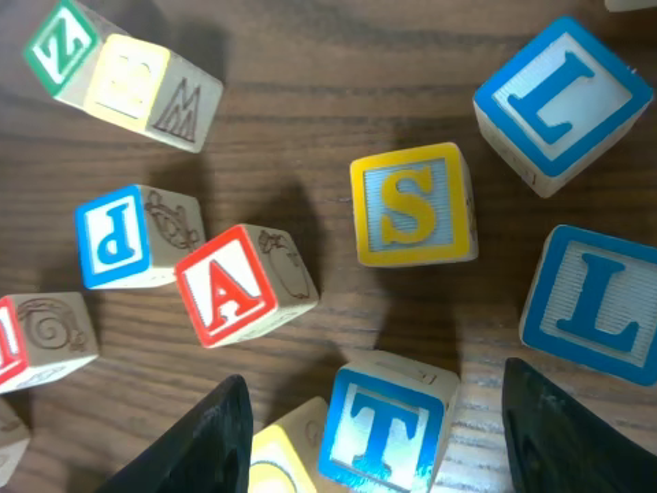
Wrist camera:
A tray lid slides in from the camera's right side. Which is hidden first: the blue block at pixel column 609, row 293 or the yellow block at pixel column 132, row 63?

The blue block

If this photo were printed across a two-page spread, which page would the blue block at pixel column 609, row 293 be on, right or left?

Right

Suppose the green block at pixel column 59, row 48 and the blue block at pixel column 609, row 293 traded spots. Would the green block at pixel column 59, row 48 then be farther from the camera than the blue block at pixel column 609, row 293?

No

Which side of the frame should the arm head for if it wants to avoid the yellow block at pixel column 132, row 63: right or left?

Right

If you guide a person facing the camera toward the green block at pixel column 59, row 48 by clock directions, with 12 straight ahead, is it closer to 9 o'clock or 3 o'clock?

3 o'clock

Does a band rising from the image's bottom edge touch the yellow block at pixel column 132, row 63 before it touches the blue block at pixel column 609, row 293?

No

